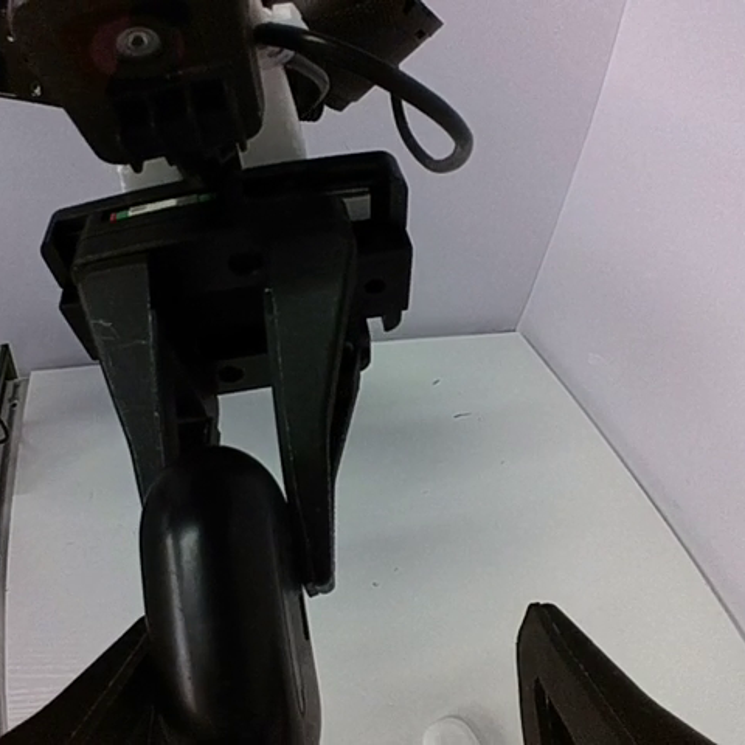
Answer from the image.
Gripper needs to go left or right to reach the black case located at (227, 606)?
left
